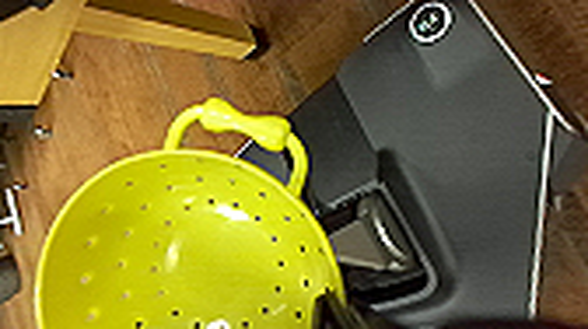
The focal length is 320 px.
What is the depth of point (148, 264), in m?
0.144
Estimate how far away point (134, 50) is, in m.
1.516
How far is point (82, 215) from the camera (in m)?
0.126
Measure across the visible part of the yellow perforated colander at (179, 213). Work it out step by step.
Physical span ≈ 9.7 cm
Opposite edges: (61, 213), (309, 213)
Span in the image = 309 - 61 = 248 px
